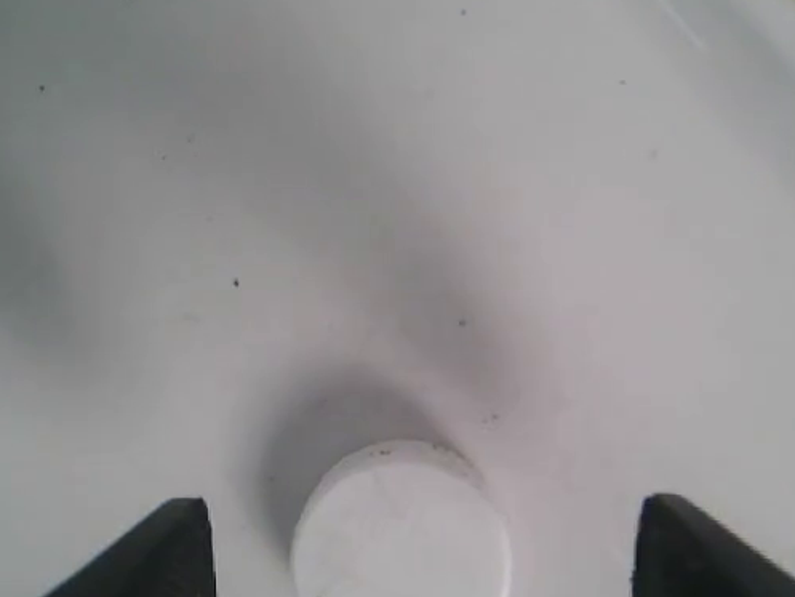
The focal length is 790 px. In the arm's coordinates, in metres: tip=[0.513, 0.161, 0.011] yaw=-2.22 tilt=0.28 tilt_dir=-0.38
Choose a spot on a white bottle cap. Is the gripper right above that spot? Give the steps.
White bottle cap: pixel (400, 543)
Spot straight below the gripper: (436, 498)
Offset right in the image ≈ -0.006 m
Offset up in the image ≈ -0.008 m
Image right, in the arm's axes = (cos(yaw), sin(yaw)) = (cos(-2.22), sin(-2.22)) = (-0.605, -0.797)
Image up, in the arm's axes = (-sin(yaw), cos(yaw)) = (0.797, -0.605)
Move = offset right × image right + offset up × image up = -0.006 × (-0.605, -0.797) + (-0.008) × (0.797, -0.605) = (-0.003, 0.010) m
Target = tip + move = (0.513, 0.161) + (-0.003, 0.010) = (0.510, 0.171) m
Distance to move = √((-0.003)² + 0.010²) = 0.010 m
Lined up (within 0.02 m)? 0.010 < 0.02, so yes
